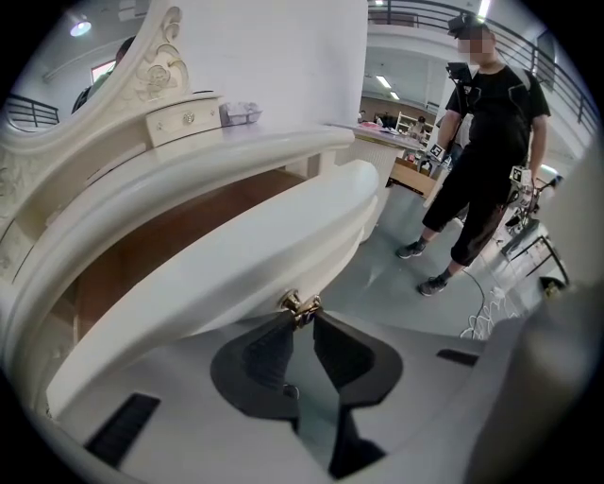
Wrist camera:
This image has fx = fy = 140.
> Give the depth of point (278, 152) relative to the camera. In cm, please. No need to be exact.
12 cm
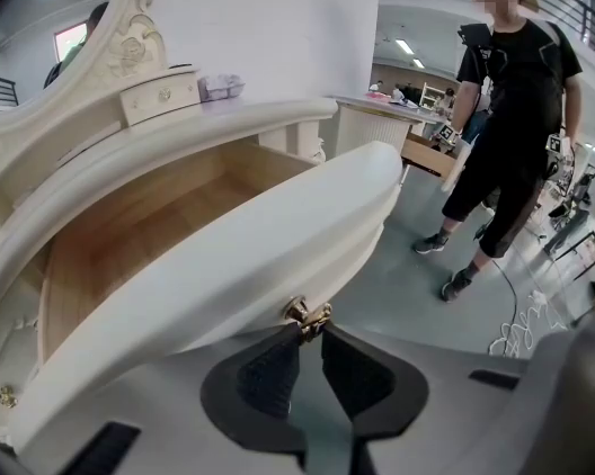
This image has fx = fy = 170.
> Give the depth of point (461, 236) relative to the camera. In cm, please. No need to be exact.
107 cm
